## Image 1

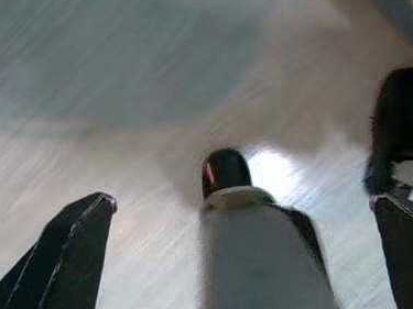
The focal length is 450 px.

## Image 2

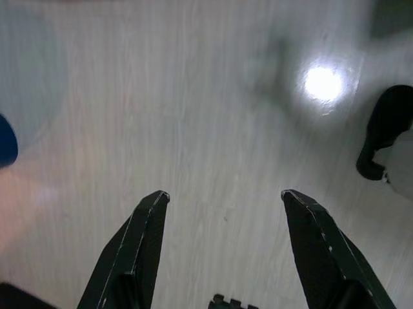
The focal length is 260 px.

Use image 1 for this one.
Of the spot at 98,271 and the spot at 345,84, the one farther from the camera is the spot at 345,84.
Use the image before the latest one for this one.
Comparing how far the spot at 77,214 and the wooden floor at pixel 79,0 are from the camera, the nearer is the spot at 77,214.
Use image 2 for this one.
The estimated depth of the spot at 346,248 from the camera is 7 centimeters.
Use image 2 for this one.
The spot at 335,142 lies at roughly 57 centimeters from the camera.
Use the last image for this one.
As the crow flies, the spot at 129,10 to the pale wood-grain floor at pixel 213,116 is 34 centimeters.
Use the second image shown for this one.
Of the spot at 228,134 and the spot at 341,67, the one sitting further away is the spot at 228,134.
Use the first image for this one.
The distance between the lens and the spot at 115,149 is 59 centimeters.
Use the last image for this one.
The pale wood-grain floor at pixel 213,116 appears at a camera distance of 65 centimeters.
